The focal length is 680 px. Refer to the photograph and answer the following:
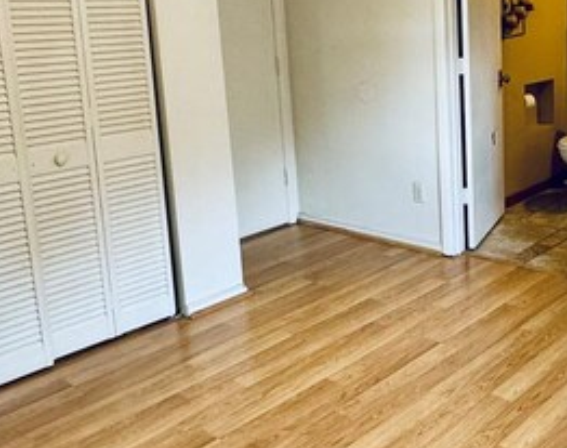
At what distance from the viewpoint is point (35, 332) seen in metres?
2.93

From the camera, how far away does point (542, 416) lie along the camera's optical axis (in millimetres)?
2298

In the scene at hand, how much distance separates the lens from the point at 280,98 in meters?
4.39

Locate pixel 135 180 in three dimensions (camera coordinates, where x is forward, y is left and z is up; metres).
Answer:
(3.06, 0.63, 0.20)

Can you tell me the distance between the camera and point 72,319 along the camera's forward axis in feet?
9.91

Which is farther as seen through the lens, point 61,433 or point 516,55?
point 516,55

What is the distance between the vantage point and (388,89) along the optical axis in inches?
148

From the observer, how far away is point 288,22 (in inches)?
168

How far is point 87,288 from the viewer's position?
3.03 m

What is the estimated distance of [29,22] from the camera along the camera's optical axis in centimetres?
265

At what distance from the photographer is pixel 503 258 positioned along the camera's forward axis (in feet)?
12.0

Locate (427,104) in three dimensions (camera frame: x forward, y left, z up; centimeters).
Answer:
(358, -79, 65)

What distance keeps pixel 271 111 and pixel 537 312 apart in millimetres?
2140

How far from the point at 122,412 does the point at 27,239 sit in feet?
2.50

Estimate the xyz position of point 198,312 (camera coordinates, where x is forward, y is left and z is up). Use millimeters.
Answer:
(3367, 385, -399)

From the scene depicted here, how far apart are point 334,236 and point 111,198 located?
1.68m

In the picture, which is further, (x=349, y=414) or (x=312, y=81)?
(x=312, y=81)

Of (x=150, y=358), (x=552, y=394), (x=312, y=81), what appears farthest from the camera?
(x=312, y=81)

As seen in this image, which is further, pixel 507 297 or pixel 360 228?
pixel 360 228

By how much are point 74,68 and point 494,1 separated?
243cm

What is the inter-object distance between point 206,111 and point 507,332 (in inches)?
65.1

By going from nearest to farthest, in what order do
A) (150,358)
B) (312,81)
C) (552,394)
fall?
(552,394) → (150,358) → (312,81)

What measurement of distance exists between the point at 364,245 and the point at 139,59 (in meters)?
1.79
